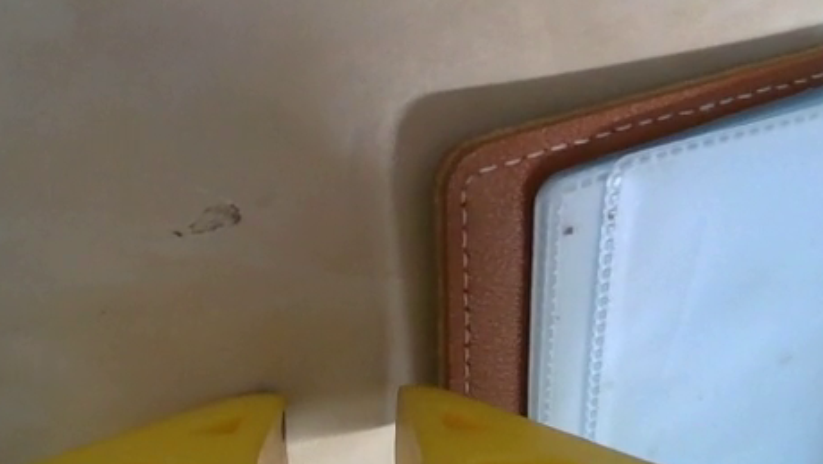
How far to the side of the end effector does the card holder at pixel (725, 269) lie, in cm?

5.0 centimetres to the right

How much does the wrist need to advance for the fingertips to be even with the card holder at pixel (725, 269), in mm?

7 millimetres

